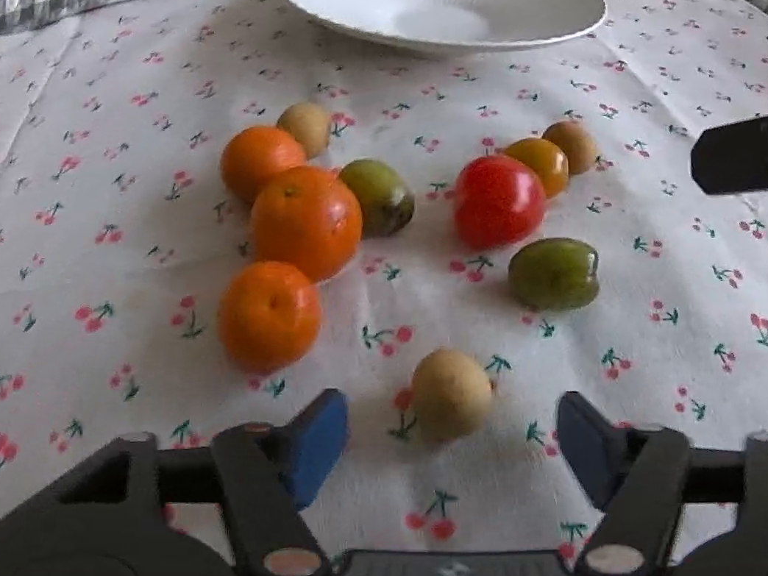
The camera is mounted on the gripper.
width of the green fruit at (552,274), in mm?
around 33mm
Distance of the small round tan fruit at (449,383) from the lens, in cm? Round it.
around 16cm
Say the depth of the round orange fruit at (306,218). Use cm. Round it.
around 18cm
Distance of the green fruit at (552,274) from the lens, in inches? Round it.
around 8in
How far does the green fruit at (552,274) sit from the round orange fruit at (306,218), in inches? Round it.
around 4in
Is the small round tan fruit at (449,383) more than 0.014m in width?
yes
